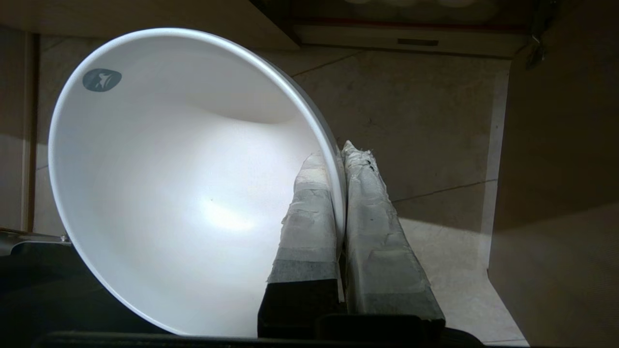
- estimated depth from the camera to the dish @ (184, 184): 0.161 metres
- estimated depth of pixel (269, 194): 0.162 metres
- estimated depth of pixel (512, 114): 0.526 metres
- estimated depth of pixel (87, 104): 0.118 metres
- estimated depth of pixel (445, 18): 0.517 metres
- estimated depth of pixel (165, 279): 0.146 metres
